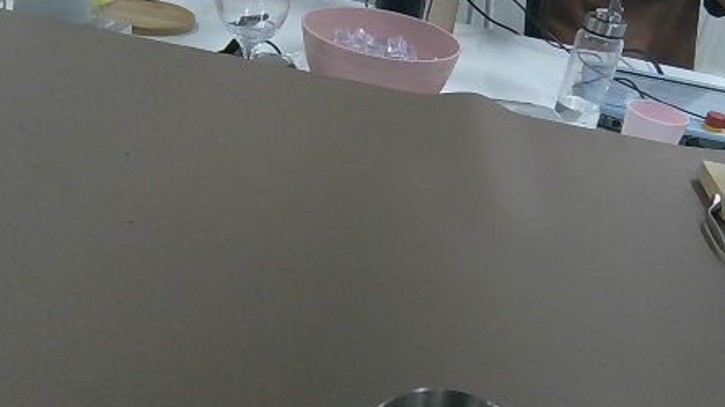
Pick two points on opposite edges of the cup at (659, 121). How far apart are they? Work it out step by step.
Actual size ≈ 7.1 cm
Edges: (624, 114), (685, 126)
Size in the image = sqrt((685 - 624)^2 + (126 - 114)^2) = 62 px
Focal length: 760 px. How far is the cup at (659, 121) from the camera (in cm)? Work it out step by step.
Depth = focal length * actual size / size in the image = 760 * 7.1 / 62 = 87.0 cm
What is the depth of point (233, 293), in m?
0.424
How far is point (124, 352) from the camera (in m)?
0.368
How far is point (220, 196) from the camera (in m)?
0.510
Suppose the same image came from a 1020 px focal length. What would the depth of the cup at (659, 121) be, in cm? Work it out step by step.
Depth = focal length * actual size / size in the image = 1020 * 7.1 / 62 = 116.8 cm
